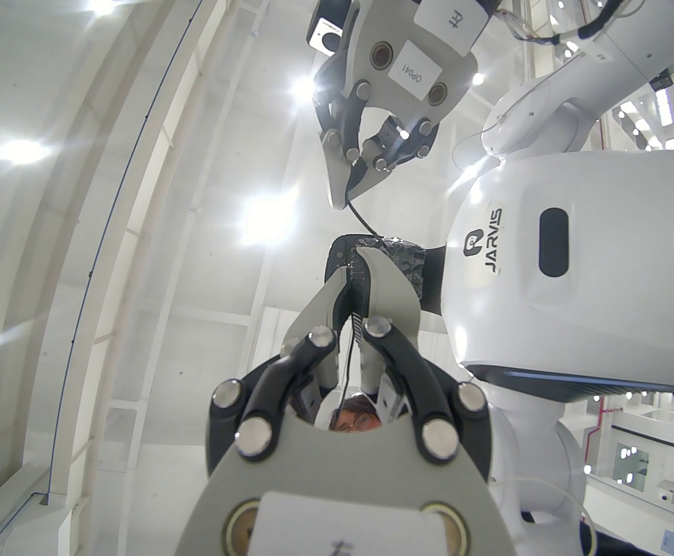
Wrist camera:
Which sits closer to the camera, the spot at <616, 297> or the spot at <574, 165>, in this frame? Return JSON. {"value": "spot at <616, 297>"}
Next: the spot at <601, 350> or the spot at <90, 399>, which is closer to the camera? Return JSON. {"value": "spot at <601, 350>"}
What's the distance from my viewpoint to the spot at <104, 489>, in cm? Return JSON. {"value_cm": 404.4}
